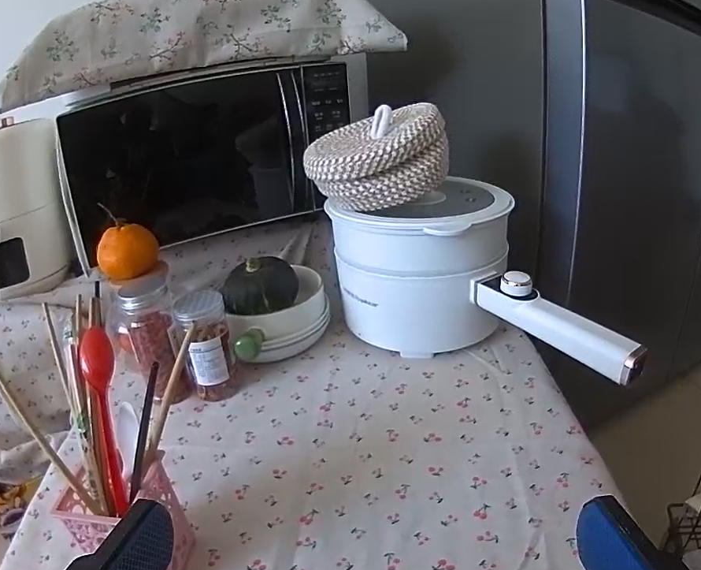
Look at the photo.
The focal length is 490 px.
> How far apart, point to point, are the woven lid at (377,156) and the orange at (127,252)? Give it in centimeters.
~34.4 cm
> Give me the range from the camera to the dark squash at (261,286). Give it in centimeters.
~64.6 cm
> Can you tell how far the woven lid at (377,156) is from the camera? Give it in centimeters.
~53.1 cm
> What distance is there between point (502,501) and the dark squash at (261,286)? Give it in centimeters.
~40.7 cm
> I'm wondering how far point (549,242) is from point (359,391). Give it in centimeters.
~36.1 cm
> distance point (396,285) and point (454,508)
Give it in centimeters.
~27.4 cm
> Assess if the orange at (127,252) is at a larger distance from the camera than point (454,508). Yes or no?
Yes
